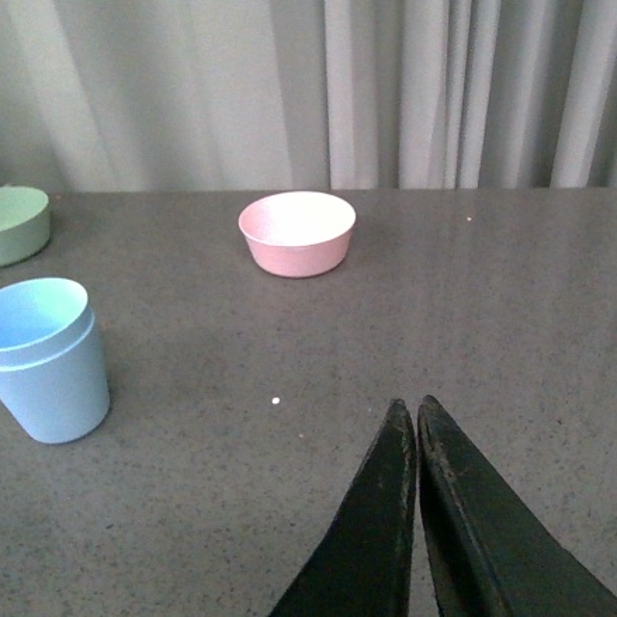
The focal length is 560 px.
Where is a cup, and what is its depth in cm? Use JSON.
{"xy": [35, 381], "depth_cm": 34.3}
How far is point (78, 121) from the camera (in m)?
0.69
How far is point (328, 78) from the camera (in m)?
0.65
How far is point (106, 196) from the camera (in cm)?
72.7
